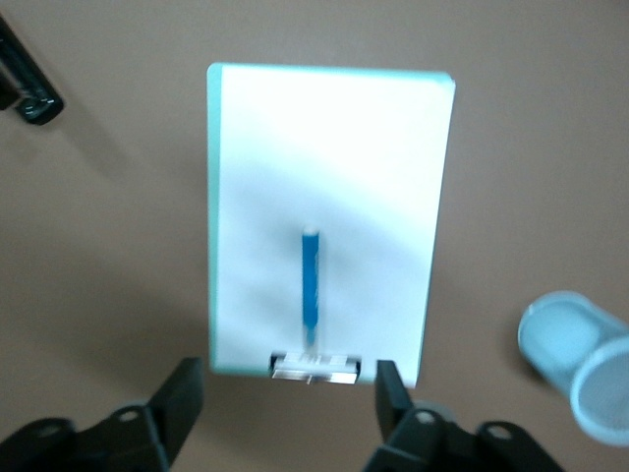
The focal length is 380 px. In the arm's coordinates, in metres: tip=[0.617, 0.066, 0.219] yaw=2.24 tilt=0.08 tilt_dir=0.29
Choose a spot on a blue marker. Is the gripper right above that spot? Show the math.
Blue marker: at (311, 235)
Where the gripper would land: (310, 257)
Gap right in the picture ≈ 0.001 m
Gap up in the picture ≈ 0.021 m
Picture right, in the arm's axes = (cos(yaw), sin(yaw)) = (cos(2.24), sin(2.24)) = (-0.620, 0.784)
Picture up, in the arm's axes = (-sin(yaw), cos(yaw)) = (-0.784, -0.620)
Move = gap right * picture right + gap up * picture up = 0.001 * (-0.620, 0.784) + 0.021 * (-0.784, -0.620) = (-0.017, -0.012) m
Goal = tip + move = (0.617, 0.066) + (-0.017, -0.012) = (0.600, 0.054) m
Length of the move = sqrt((-0.017)^2 + (-0.012)^2) = 0.021 m
Lined up (within 0.02 m)? 0.021 >= 0.02, so no
